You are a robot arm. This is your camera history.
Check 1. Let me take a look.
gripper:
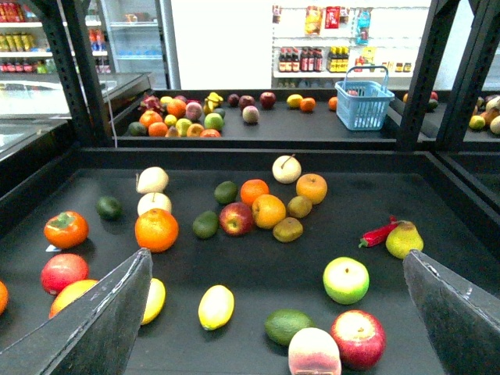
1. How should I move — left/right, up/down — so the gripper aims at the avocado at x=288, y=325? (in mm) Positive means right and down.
[+54, +367]
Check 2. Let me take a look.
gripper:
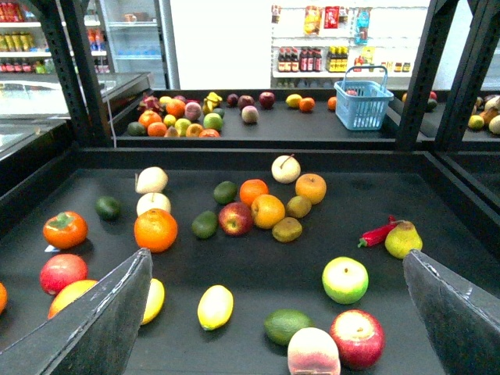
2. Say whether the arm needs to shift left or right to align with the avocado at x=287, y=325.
right
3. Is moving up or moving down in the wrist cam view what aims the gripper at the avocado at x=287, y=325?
down
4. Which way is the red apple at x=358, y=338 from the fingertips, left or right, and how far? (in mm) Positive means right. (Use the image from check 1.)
+152
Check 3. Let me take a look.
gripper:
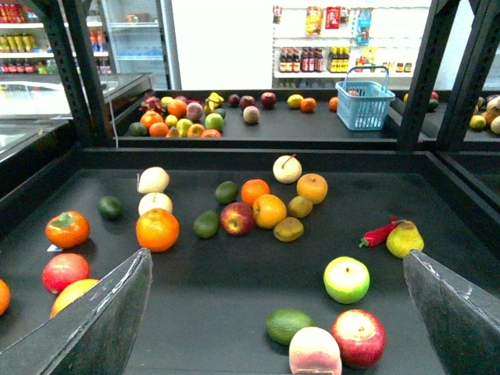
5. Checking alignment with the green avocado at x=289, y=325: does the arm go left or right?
right
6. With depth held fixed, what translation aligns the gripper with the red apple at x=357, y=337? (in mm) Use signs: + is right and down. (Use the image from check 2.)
[+150, +347]
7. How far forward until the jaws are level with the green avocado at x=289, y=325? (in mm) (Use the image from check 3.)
248
